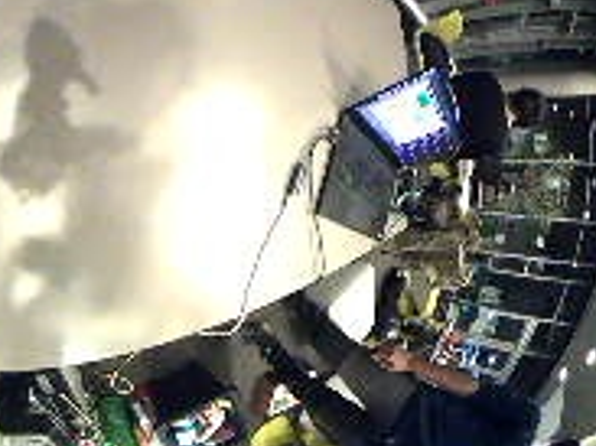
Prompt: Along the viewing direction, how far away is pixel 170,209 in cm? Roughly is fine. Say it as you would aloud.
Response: Thirty centimetres.

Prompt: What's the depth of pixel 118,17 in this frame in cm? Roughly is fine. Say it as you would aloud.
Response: Eighteen centimetres.

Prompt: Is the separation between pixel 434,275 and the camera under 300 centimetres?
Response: Yep.

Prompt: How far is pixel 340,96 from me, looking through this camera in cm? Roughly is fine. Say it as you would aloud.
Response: Fifty-four centimetres.

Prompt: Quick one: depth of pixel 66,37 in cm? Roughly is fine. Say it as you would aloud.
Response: Fifteen centimetres.

